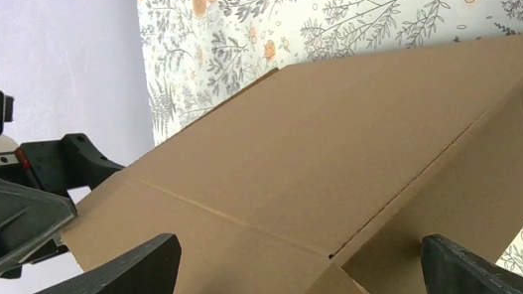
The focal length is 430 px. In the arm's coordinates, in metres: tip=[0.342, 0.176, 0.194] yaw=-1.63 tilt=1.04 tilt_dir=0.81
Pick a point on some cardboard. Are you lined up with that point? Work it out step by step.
Cardboard: pixel (372, 151)
Spot straight below the gripper: (299, 241)
Offset right in the image ~ -0.013 m, after correcting for the viewing angle (in raw pixels, the point is right of the landing spot)
Offset up in the image ~ 0.023 m
Image right, in the arm's axes = (cos(yaw), sin(yaw)) = (cos(-1.63), sin(-1.63)) = (-0.059, -0.998)
Image up, in the arm's axes = (-sin(yaw), cos(yaw)) = (0.998, -0.059)
Move = offset right * image right + offset up * image up = -0.013 * (-0.059, -0.998) + 0.023 * (0.998, -0.059) = (0.024, 0.012) m
Goal = tip + move = (0.342, 0.176) + (0.024, 0.012) = (0.366, 0.188) m
Distance to move = sqrt(0.024**2 + 0.012**2) = 0.027 m
Lined up (within 0.02 m)? 0.027 >= 0.02, so no
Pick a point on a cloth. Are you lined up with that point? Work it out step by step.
Cloth: pixel (252, 9)
Spot straight below the gripper: (299, 241)
Offset right in the image ~ -0.328 m
Offset up in the image ~ 0.118 m
Image right, in the arm's axes = (cos(yaw), sin(yaw)) = (cos(-1.63), sin(-1.63)) = (-0.059, -0.998)
Image up, in the arm's axes = (-sin(yaw), cos(yaw)) = (0.998, -0.059)
Move = offset right * image right + offset up * image up = -0.328 * (-0.059, -0.998) + 0.118 * (0.998, -0.059) = (0.137, 0.320) m
Goal = tip + move = (0.342, 0.176) + (0.137, 0.320) = (0.479, 0.496) m
Distance to move = sqrt(0.137**2 + 0.320**2) = 0.348 m
Lined up (within 0.02 m)? 0.348 >= 0.02, so no
